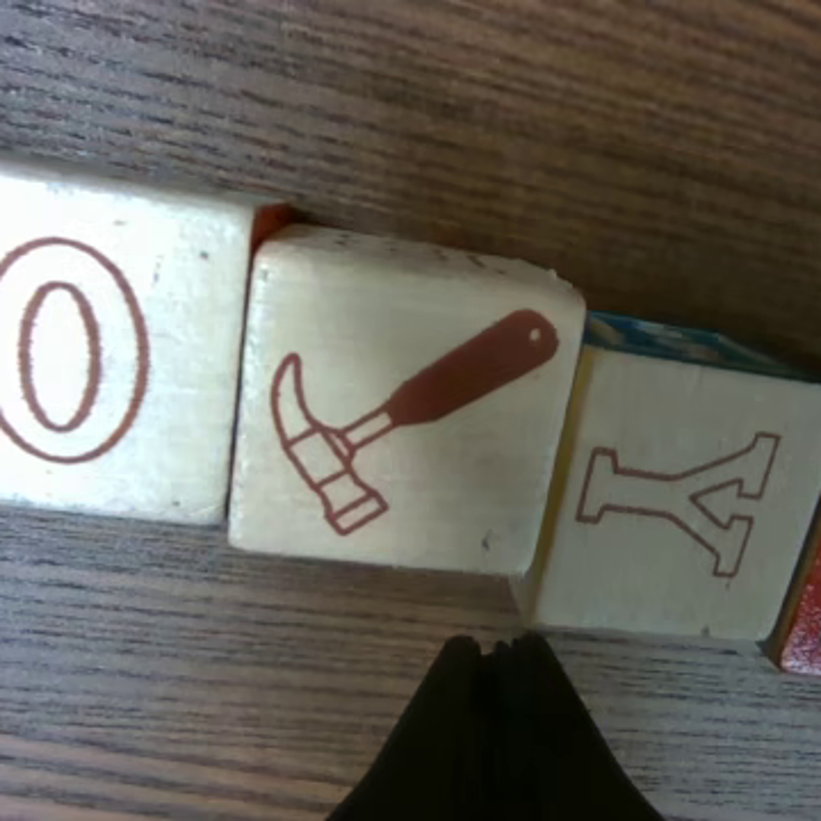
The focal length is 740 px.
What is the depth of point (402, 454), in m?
0.072
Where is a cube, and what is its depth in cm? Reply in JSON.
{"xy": [411, 338], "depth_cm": 6.9}
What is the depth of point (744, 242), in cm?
10.1
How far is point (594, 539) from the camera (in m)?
0.078
